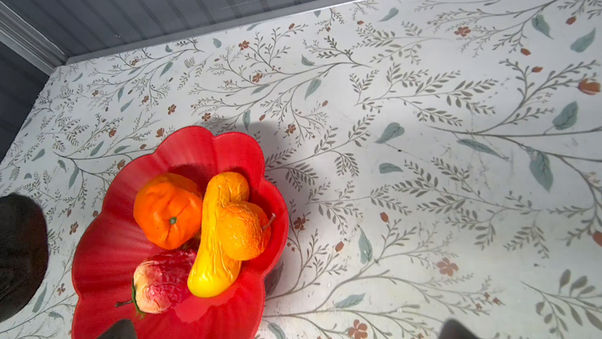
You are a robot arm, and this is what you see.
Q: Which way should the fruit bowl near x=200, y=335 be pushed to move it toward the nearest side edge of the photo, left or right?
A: Left.
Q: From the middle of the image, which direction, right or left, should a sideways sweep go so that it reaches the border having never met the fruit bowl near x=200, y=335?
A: Right.
